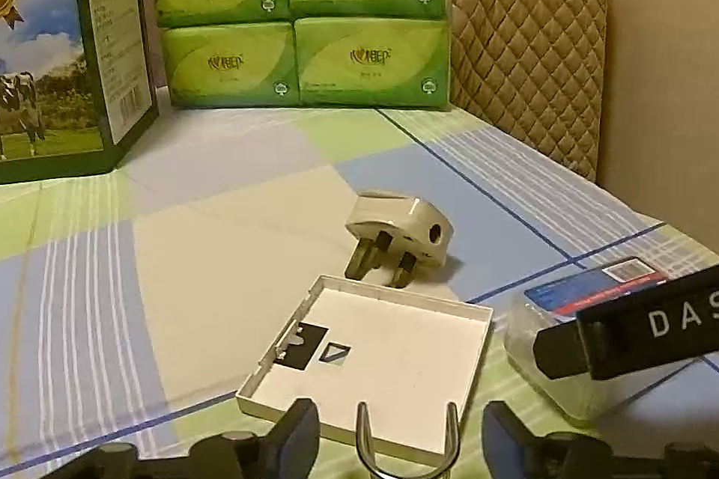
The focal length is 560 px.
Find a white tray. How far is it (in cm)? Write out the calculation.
Location: (414, 356)
Endpoints: (276, 339), (471, 389)
Size in pixels = √((471 − 276)² + (389 − 339)²) = 201 px
Physical size ≈ 8.7 cm
Distance from the camera = focal length × physical size / size in pixels = 560 × 8.7 / 201 = 24.2 cm
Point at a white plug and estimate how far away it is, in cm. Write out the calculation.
Location: (401, 224)
Endpoints: (349, 231), (446, 249)
Size in pixels = √((446 − 349)² + (249 − 231)²) = 99 px
Physical size ≈ 4.9 cm
Distance from the camera = focal length × physical size / size in pixels = 560 × 4.9 / 99 = 27.7 cm
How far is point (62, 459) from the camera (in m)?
0.19
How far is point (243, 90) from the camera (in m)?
0.47
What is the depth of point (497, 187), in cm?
36.9
